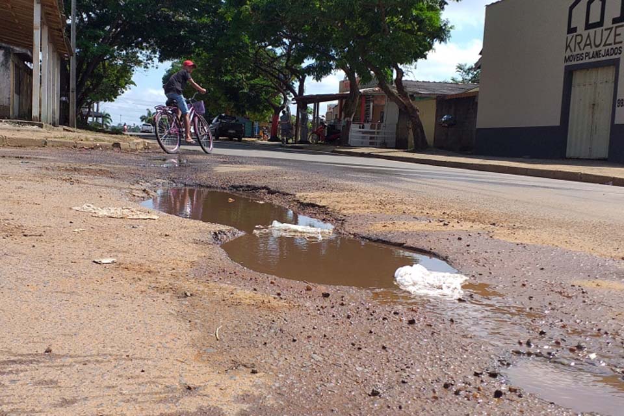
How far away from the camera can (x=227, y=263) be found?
361 centimetres

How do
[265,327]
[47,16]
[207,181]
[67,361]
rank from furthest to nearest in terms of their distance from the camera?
[47,16] → [207,181] → [265,327] → [67,361]

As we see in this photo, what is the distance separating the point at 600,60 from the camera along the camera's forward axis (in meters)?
18.0

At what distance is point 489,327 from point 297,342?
37.4 inches

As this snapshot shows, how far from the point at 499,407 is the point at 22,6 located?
16546 millimetres

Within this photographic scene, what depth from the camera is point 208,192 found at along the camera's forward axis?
7078 mm

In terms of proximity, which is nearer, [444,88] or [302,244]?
[302,244]

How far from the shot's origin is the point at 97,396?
6.09 ft

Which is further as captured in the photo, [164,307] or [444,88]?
[444,88]

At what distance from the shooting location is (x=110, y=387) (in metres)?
1.91

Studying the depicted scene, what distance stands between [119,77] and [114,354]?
4716cm

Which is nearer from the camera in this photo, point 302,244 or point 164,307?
point 164,307

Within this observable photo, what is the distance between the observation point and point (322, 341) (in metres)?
2.43

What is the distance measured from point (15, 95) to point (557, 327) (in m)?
21.9

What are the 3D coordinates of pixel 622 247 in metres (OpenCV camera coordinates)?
(2.39, 0.31, 4.57)

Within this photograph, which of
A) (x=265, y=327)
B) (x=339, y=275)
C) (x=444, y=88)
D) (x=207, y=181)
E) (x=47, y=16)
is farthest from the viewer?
(x=444, y=88)

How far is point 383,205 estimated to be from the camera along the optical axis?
6211mm

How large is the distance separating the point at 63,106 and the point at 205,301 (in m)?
29.1

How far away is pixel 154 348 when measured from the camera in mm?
2244

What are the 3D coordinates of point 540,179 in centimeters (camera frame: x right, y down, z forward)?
(470, -58, 1223)

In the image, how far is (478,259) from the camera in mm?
4020

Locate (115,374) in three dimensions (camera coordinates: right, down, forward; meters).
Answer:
(-0.66, 0.56, 2.01)

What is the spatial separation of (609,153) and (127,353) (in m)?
18.0
